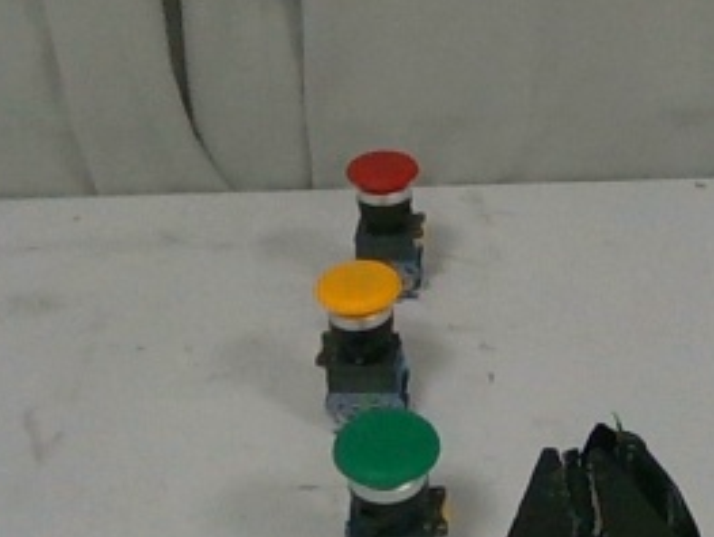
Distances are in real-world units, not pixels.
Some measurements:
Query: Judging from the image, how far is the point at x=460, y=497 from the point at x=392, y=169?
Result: 18.4 centimeters
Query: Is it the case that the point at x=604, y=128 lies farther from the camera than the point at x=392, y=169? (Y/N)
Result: Y
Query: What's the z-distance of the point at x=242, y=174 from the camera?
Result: 70.8 centimeters
